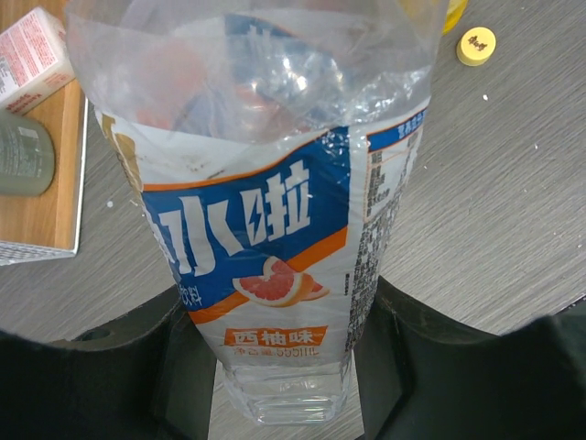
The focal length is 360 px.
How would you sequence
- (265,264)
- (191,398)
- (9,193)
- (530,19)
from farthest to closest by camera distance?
(9,193) > (530,19) > (191,398) > (265,264)

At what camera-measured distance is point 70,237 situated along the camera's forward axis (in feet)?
1.308

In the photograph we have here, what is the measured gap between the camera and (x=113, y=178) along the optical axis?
1.301 feet

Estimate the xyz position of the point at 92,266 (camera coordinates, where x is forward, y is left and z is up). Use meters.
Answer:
(0.404, 0.229, -0.050)

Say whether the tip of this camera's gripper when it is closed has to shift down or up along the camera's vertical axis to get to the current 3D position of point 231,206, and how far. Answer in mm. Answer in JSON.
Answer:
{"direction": "up", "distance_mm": 21}

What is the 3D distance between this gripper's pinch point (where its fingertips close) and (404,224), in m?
0.216

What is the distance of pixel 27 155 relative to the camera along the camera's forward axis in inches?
14.10

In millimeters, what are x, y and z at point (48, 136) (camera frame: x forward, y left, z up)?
(392, 270, 94)

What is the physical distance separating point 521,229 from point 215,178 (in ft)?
1.096

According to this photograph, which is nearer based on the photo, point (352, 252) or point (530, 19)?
point (352, 252)

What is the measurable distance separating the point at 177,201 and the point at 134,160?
0.033 ft

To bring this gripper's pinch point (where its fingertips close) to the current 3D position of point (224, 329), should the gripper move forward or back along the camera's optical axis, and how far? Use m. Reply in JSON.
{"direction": "back", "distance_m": 0.054}

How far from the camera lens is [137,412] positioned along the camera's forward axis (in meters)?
0.066

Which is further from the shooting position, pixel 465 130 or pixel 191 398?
pixel 465 130

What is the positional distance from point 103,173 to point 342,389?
37.1 cm

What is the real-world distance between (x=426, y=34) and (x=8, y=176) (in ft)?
1.350

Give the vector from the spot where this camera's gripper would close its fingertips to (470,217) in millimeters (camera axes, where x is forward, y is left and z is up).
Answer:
(176, -164, 22)

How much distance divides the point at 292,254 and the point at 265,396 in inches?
3.25

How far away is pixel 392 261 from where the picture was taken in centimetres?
34.0

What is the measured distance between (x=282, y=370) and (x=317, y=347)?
0.067 feet

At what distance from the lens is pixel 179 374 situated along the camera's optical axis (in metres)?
0.087

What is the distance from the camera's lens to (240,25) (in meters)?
0.058

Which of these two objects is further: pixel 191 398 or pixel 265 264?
pixel 191 398

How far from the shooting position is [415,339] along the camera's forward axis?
0.069m

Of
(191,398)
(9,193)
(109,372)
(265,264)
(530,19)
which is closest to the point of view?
(109,372)

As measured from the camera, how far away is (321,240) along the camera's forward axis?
0.231 ft

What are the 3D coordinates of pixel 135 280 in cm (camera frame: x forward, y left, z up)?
(39.4, 17.5, -6.4)
